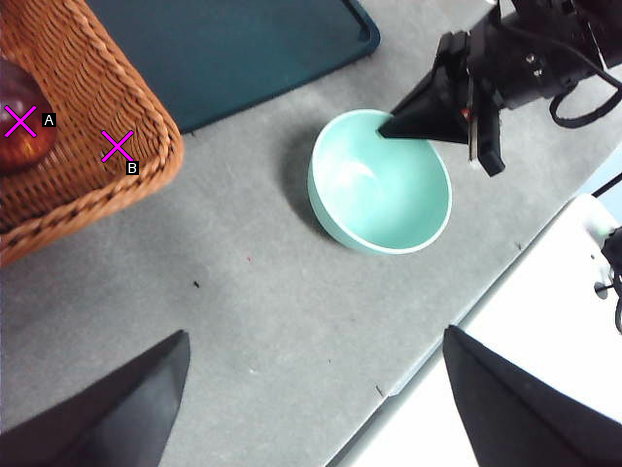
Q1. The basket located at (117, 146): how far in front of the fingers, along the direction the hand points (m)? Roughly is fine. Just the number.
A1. 0.20

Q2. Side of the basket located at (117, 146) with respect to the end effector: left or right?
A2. left

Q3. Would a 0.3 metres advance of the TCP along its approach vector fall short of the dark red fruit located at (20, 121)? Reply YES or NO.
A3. NO.

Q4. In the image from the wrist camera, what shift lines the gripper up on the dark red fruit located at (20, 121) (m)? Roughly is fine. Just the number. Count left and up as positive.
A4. +0.17, +0.04

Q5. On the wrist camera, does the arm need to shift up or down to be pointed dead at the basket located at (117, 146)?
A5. up

